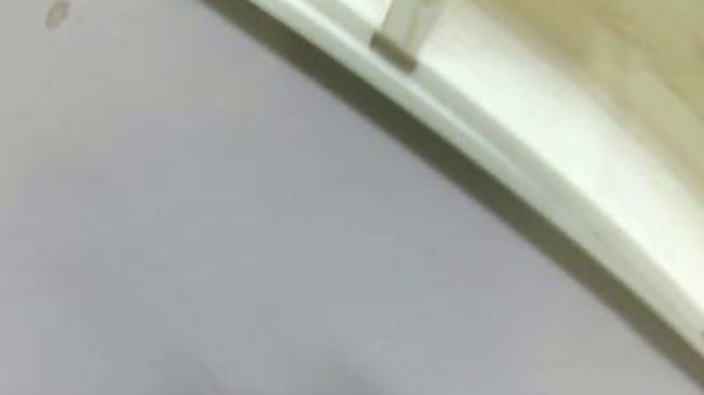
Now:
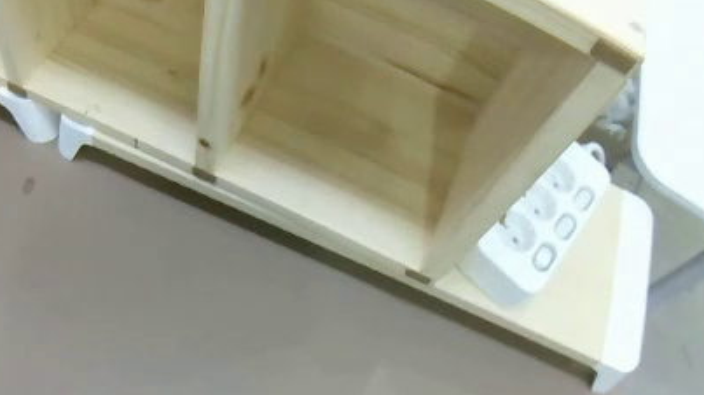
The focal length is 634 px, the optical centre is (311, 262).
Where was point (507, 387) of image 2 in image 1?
out of view
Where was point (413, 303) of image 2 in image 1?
[665, 352]
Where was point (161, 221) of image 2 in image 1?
[283, 115]
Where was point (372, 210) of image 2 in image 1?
[683, 200]
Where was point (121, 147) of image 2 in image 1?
out of view
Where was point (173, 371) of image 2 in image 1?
out of view
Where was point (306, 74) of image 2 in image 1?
out of view
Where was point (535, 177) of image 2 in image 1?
out of view
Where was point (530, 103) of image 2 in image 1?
out of view
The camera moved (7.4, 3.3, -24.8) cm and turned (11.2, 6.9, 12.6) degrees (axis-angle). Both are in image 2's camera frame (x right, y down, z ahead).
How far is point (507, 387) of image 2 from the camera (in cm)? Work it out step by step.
In image 1: out of view, so can't triangulate
Estimated depth ~ 54.2 cm
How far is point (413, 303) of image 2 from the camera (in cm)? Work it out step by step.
In image 1: (665, 352)
Lens distortion: too large to triangulate
Estimated depth ~ 55.8 cm
